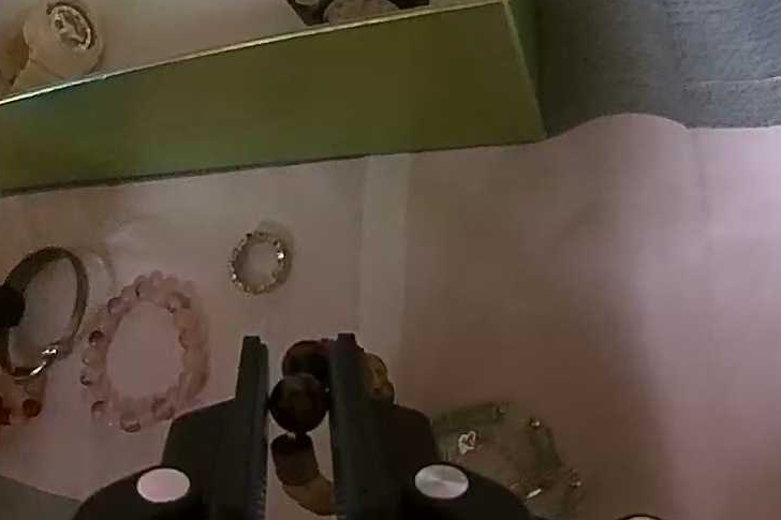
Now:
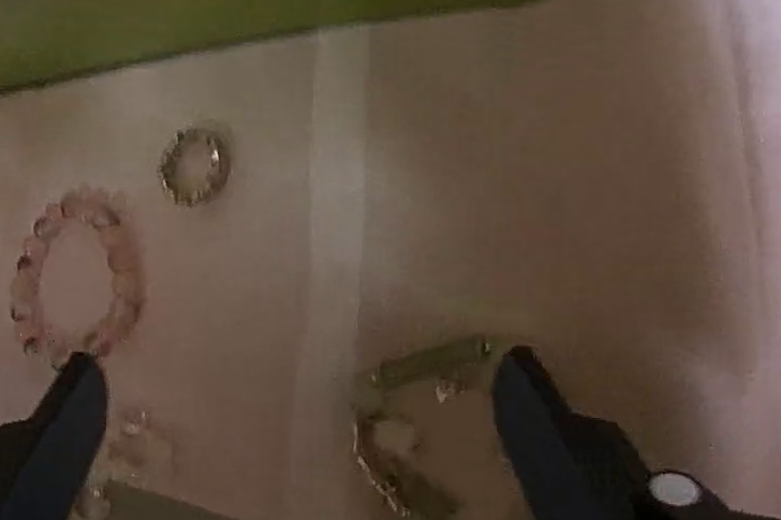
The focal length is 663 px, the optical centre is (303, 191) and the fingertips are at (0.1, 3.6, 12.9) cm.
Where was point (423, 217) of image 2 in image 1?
[452, 312]
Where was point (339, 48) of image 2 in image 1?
[385, 173]
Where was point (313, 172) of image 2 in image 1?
[362, 273]
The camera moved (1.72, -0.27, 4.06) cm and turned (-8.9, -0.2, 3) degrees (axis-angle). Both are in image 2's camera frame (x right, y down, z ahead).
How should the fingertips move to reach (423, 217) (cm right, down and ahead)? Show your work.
Same point in image 1: (452, 312)
Lens distortion: too large to triangulate
Depth ≈ 15.4 cm
Right of the camera = (x - centre x) × depth / focal length = (423 - 303) × 15.4 / 663 = 2.8 cm
Down from the camera = (y - centre y) × depth / focal length = (217 - 191) × 15.4 / 663 = 0.6 cm
Offset = (right, down, depth) - fingertips = (2.8, 0.6, 15.4) - (0.1, 3.6, 12.9) = (2.7, -3.0, 2.5) cm
Between the fingers? no
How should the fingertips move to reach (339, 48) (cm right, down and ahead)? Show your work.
Same point in image 1: (385, 173)
Lens distortion: small
Without the rotation = (385, 173) rotated by (8.9, 0.2, -3) degrees = (385, 64)
Parallax in x = 385 - 339 = 46 px
Pixels from centre = 385 - 303 = 82 px
Depth = (focal length × move right - pixels from centre × move ahead) / parallax = (663 × 1.72 - 82 × 4.06) / 46 = (1140.36 - 332.92) / 46 = 807.44 / 46 = 17.6 cm
Right of the camera = (x - centre x) × depth / focal length = (339 - 303) × 17.6 / 663 = 1.0 cm
Down from the camera = (y - centre y) × depth / focal length = (48 - 191) × 17.6 / 663 = -3.8 cm
Offset = (right, down, depth) - fingertips = (1.0, -3.8, 17.6) - (0.1, 3.6, 12.9) = (0.9, -7.4, 4.7) cm
Between the fingers? no
